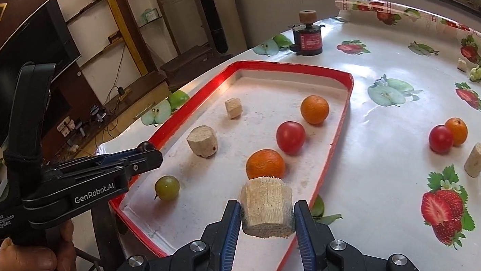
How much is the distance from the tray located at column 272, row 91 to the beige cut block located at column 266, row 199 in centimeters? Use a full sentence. The direct distance between the tray located at column 272, row 91 and the beige cut block located at column 266, row 199 works out to 22.8 centimeters.
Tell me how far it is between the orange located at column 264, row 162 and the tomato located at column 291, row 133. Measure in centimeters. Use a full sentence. The tomato located at column 291, row 133 lies at a distance from the orange located at column 264, row 162 of about 4.5 centimeters.
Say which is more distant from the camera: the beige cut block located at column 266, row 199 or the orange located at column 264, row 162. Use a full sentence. Ranking the beige cut block located at column 266, row 199 and the orange located at column 264, row 162 by depth, the farther comes out as the orange.
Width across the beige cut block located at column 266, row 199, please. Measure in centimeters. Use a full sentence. For the beige cut block located at column 266, row 199, the width is 2.9 centimeters.
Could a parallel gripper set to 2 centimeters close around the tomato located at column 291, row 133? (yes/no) no
